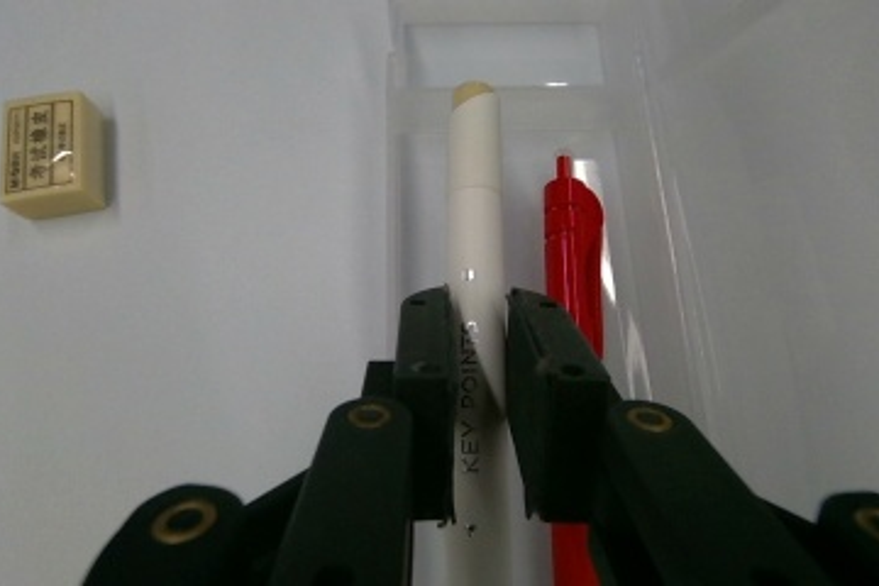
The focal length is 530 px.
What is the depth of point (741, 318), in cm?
14.7
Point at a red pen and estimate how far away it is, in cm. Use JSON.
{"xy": [575, 213], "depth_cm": 14.5}
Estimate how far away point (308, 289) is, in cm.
14.9
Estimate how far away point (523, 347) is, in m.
0.083
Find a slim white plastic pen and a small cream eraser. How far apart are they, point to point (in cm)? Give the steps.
Slim white plastic pen: pixel (477, 535), depth ≈ 8.4 cm
Small cream eraser: pixel (52, 152), depth ≈ 14.7 cm
Offset across the image ≈ 13.6 cm
Depth offset = 14.7 - 8.4 = 6.3 cm
Distance = sqrt(offset across the image^2 + depth offset^2) = sqrt(13.6^2 + 6.3^2) = 15.0 cm
